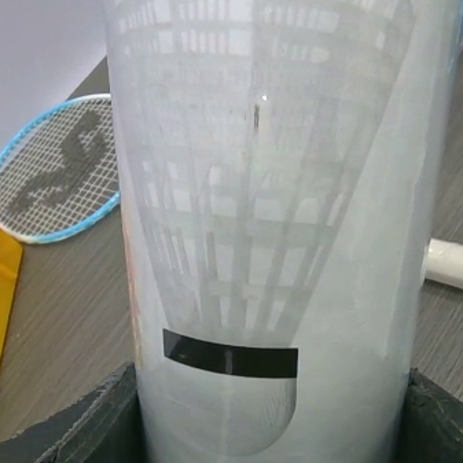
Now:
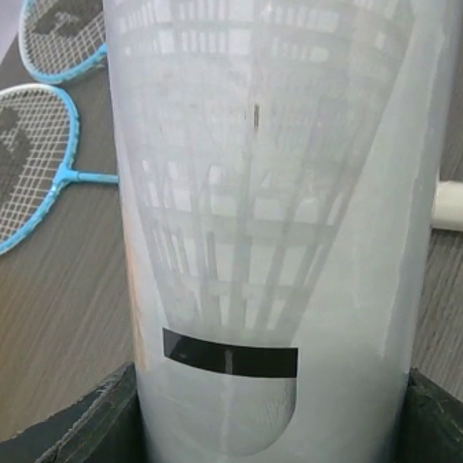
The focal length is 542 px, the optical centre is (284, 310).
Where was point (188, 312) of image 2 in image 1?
moved
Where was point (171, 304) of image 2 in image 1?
moved
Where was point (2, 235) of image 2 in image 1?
[62, 224]
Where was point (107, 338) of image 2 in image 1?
hidden
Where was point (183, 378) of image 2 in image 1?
moved
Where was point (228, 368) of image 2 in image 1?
moved
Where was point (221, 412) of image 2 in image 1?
moved
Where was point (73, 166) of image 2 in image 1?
hidden
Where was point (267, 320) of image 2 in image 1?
moved
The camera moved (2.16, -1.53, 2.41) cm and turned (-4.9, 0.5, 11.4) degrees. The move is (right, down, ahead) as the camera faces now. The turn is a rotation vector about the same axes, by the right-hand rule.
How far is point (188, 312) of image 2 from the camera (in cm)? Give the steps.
Match in image 1: it moved, so can't triangulate
Depth by eye ≈ 9.5 cm
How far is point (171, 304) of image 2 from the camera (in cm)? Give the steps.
Match in image 1: it moved, so can't triangulate
Depth by eye ≈ 9.6 cm
